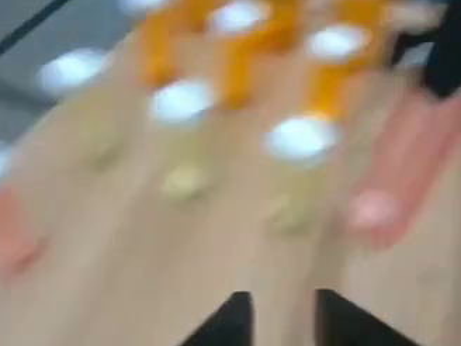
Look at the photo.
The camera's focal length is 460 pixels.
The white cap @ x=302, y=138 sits 11.6 cm from the gripper's fingertips.
